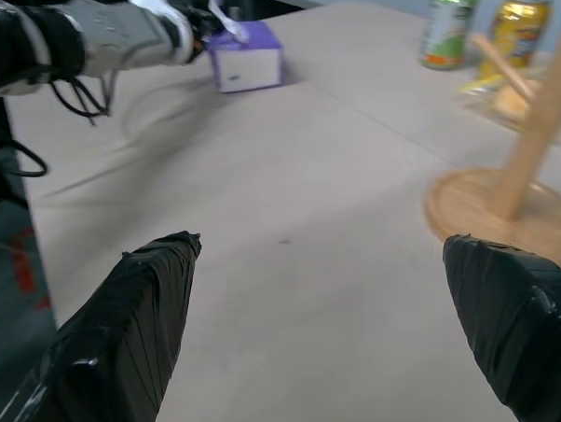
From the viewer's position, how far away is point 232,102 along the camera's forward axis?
48.5 cm

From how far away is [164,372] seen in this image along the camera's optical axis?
0.076 metres

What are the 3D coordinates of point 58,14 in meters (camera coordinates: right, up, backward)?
(-0.180, 0.159, -0.296)

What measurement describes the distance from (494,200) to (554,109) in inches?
3.21

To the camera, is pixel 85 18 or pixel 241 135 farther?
pixel 241 135

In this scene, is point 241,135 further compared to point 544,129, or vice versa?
point 241,135

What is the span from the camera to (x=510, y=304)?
0.069 metres

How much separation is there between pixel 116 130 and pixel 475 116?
436 mm

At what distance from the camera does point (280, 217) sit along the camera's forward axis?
12.71 inches

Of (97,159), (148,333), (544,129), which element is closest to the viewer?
(148,333)

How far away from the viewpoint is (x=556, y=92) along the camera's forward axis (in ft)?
0.768

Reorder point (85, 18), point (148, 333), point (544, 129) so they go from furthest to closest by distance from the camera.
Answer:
point (85, 18)
point (544, 129)
point (148, 333)

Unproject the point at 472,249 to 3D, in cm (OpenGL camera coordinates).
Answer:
(4.5, -0.9, -8.7)

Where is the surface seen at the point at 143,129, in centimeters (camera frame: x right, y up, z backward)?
(-16.4, 9.8, -43.8)

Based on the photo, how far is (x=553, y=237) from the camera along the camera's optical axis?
0.281 meters

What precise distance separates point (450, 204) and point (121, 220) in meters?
0.288

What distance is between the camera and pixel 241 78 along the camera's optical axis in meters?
0.505

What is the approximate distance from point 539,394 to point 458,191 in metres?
0.290

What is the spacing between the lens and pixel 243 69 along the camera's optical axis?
0.499 m

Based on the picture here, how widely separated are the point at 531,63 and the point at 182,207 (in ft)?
1.498

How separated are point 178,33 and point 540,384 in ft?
1.473

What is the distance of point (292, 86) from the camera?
0.516 meters
